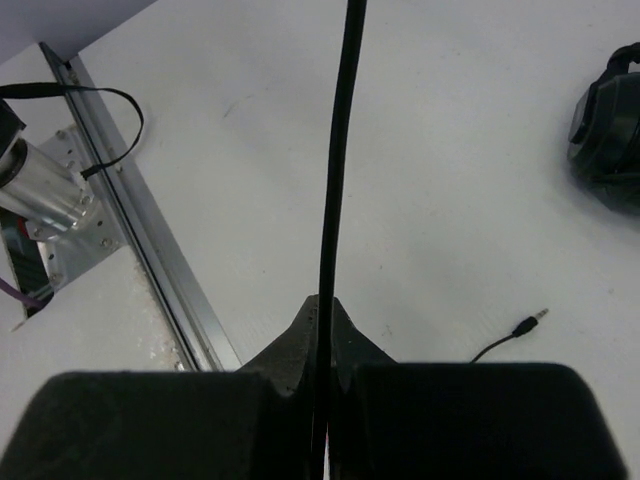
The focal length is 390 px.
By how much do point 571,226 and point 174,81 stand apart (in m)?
0.458

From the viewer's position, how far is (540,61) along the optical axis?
0.381 m

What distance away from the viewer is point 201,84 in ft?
1.536

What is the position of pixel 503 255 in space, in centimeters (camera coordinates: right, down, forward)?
(14.5, 1.0, 31.8)

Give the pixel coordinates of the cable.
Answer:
[340,150]

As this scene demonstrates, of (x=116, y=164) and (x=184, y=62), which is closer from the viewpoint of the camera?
(x=116, y=164)

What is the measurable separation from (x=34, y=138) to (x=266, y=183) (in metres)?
0.322

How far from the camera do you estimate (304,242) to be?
1.182ft

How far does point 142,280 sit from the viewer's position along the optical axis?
14.69 inches

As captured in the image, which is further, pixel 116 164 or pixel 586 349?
pixel 116 164

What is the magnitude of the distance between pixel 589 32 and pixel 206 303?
452mm

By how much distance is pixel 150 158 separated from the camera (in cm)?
44.1

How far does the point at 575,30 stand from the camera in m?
0.386

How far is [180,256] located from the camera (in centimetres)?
38.4

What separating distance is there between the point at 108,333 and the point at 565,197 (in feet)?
1.378

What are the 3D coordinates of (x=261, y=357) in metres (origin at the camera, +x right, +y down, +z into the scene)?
(-0.014, 0.026, 0.088)

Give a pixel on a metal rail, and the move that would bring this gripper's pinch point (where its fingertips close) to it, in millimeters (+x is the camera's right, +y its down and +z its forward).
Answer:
[130, 230], offset (-200, -36, 257)

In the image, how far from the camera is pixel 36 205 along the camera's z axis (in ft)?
1.242

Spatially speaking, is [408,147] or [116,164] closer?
[408,147]
